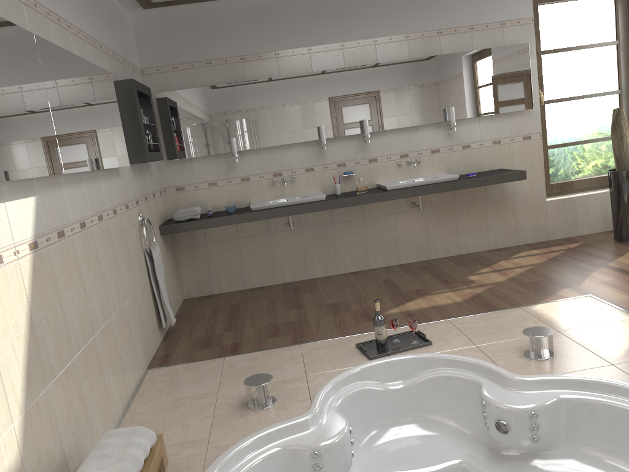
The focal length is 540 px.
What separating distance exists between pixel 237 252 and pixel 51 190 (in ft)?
9.09

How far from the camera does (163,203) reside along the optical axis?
4900 millimetres

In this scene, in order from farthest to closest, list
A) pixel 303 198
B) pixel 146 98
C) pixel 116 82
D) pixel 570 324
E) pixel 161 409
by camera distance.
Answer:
pixel 303 198, pixel 146 98, pixel 116 82, pixel 570 324, pixel 161 409

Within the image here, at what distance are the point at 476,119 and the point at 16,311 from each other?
4358mm

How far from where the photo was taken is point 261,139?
4.94 m

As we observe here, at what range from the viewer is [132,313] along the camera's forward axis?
341 centimetres

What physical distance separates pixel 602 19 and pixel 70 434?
5717 mm

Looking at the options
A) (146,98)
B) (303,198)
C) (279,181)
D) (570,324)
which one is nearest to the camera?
(570,324)

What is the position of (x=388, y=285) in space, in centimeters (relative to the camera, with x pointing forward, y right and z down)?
(466, 63, 42)

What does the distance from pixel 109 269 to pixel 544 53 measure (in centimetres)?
452

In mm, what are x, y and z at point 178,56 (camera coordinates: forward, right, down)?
(4840, -1209, -1596)

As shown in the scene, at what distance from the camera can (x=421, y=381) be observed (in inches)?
120

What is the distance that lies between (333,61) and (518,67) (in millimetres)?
1719

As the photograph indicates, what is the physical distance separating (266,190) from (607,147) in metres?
3.49

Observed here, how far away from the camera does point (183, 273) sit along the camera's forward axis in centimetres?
515

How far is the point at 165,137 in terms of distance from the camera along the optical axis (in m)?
4.86

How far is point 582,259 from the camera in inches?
181

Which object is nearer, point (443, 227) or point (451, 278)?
point (451, 278)

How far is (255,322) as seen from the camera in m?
4.16

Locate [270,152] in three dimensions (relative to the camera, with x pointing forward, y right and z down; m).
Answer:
(5.04, -0.41, -0.77)

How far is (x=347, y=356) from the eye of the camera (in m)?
3.27

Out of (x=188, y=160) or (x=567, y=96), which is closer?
(x=188, y=160)

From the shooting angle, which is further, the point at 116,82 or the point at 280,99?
the point at 280,99
